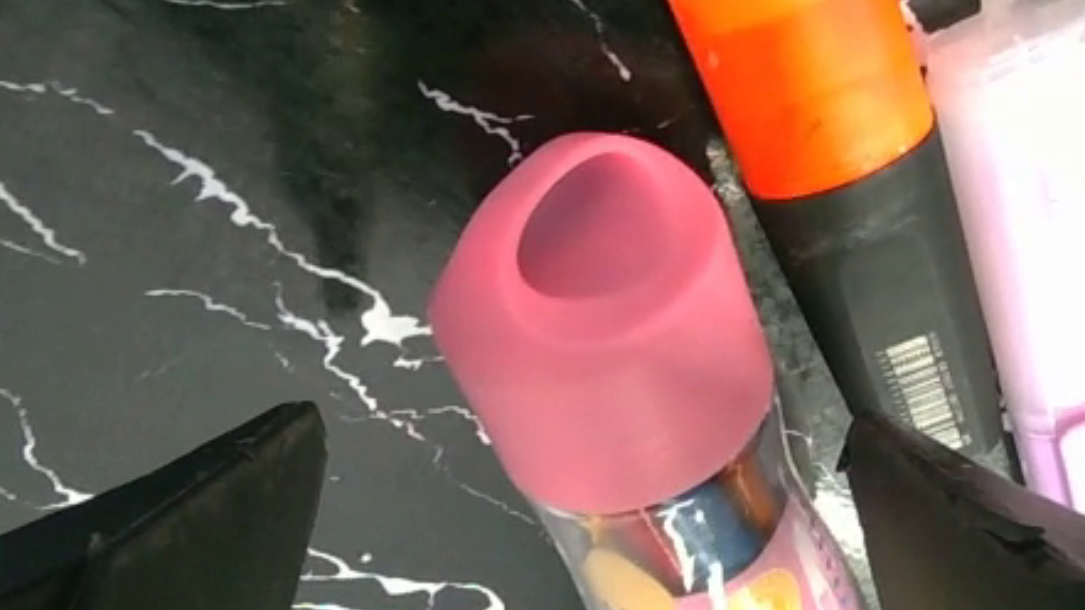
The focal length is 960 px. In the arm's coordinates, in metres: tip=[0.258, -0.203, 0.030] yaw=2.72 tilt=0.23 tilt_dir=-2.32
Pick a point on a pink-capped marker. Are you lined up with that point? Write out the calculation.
Pink-capped marker: at (1019, 72)
Spot straight below the gripper: (586, 421)
Gap right in the picture ≈ 0.056 m
Gap up in the picture ≈ 0.055 m
Picture right, in the arm's axes = (cos(yaw), sin(yaw)) = (cos(2.72), sin(2.72)) = (-0.912, 0.409)
Picture up, in the arm's axes = (-sin(yaw), cos(yaw)) = (-0.409, -0.912)
Move = gap right * picture right + gap up * picture up = 0.056 * (-0.912, 0.409) + 0.055 * (-0.409, -0.912) = (-0.074, -0.027) m
New position = tip + move = (0.258, -0.203) + (-0.074, -0.027) = (0.184, -0.230) m
Length of the move = sqrt((-0.074)^2 + (-0.027)^2) = 0.079 m
Lined up (within 0.02 m)? 0.079 >= 0.02, so no
